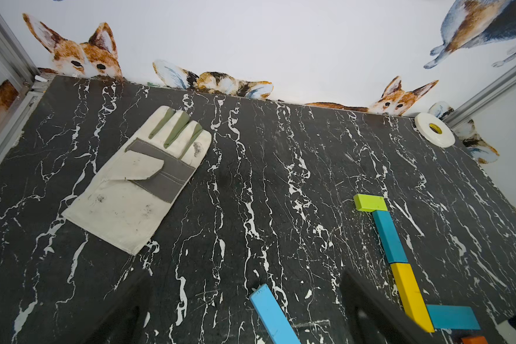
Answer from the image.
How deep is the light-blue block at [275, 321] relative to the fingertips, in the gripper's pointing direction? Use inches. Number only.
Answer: 3.3
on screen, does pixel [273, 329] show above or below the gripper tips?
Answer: below
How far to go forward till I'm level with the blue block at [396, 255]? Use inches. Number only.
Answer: 7.3
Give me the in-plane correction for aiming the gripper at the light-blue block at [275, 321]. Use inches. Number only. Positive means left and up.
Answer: -1.5, -7.9
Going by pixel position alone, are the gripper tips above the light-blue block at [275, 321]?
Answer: yes
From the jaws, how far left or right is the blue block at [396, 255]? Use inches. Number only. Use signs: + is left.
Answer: -10.5
